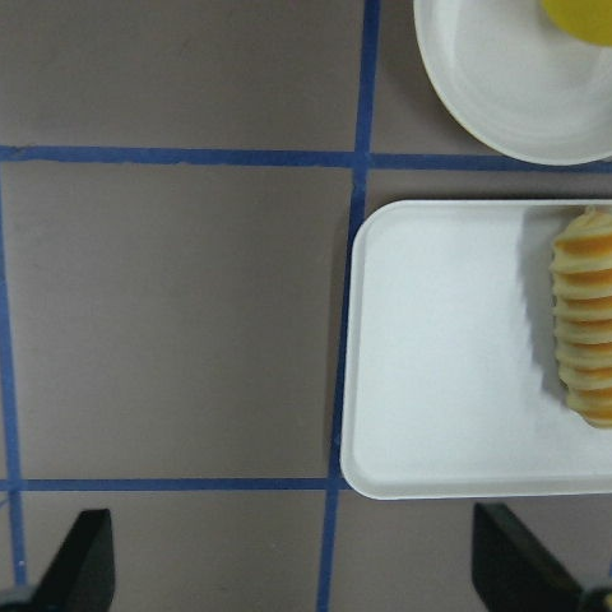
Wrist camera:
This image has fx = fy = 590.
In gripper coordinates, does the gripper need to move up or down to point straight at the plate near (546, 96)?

up

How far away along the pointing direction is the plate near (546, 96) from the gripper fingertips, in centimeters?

23.9

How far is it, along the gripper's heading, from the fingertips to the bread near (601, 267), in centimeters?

22.0

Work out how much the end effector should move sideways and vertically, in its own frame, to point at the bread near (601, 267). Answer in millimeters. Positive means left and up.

[-211, 58]

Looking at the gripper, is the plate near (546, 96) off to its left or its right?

right

